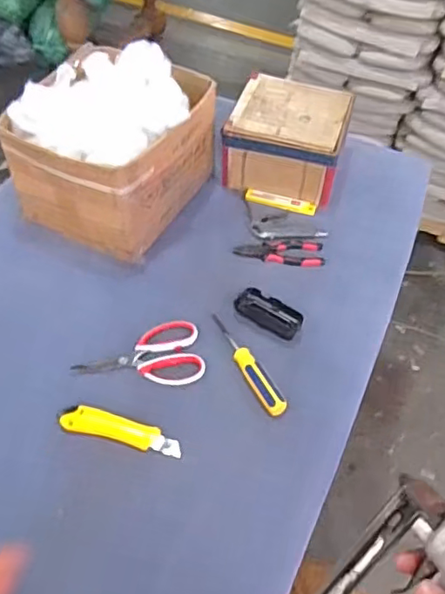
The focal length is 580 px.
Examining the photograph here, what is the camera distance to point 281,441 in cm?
78.7

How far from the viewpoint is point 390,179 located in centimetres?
116.2

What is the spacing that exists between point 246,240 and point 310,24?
43.62 inches

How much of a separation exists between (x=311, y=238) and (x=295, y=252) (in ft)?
0.151

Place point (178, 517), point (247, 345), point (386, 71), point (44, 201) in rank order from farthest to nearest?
1. point (386, 71)
2. point (44, 201)
3. point (247, 345)
4. point (178, 517)

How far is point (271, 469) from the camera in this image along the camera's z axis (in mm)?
761

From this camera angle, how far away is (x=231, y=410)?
2.685 ft

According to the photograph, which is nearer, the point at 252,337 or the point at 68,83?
the point at 252,337

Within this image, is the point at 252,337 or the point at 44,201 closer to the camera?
the point at 252,337

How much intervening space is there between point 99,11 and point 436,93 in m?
1.578

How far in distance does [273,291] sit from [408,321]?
1.068 metres

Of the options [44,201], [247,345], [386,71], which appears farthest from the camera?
[386,71]

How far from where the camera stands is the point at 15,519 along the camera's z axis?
2.424 ft

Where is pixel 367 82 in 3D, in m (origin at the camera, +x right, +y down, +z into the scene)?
(0.471, -0.693, 1.856)

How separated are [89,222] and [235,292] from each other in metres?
0.268

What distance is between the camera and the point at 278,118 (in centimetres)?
107.7

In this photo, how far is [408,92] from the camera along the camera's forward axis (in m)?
1.838

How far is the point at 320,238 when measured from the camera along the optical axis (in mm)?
1040

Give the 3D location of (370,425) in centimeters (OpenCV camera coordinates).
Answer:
(43.5, 37.6, 167.6)

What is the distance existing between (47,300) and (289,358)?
0.384 metres

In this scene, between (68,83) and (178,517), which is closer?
(178,517)

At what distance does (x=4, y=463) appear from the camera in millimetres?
770

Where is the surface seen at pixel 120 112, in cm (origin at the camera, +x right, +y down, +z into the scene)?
(-16.5, -29.8, 95.1)
